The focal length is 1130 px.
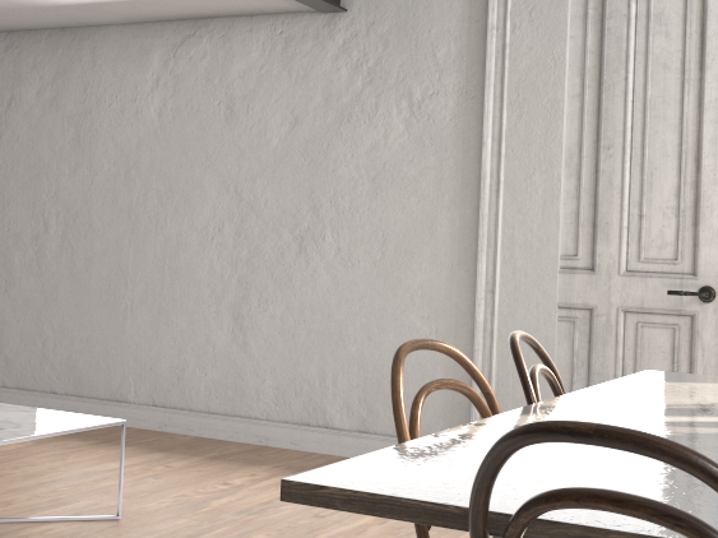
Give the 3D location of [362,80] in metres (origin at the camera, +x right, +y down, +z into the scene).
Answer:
(0.02, -1.04, 6.19)

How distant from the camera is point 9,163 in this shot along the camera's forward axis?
736 cm

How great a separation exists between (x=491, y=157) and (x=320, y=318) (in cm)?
132

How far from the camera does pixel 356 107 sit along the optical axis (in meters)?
6.21

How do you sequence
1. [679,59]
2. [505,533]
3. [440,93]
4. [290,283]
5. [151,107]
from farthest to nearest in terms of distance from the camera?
[151,107]
[290,283]
[440,93]
[679,59]
[505,533]

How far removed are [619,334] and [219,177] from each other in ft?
8.16

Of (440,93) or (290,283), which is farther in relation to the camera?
(290,283)

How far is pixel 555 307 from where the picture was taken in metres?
5.69

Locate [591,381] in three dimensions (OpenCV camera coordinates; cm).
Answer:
(115, 55, 562)

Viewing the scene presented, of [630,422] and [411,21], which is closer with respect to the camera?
[630,422]

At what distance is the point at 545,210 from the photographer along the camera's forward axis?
572 cm

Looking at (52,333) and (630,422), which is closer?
(630,422)

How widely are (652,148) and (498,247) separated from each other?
92 cm

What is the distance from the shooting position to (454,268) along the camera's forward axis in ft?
19.5

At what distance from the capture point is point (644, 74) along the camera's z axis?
18.2 feet

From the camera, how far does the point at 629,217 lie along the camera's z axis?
557cm

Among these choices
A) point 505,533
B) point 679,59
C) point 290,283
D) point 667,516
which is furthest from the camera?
point 290,283

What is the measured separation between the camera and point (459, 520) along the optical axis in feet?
4.67

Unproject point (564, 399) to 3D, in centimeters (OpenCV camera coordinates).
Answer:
(47, 30, 261)

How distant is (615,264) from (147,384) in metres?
2.91

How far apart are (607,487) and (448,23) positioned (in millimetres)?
4671

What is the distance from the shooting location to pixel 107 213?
6.98 meters

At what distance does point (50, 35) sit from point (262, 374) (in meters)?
2.66
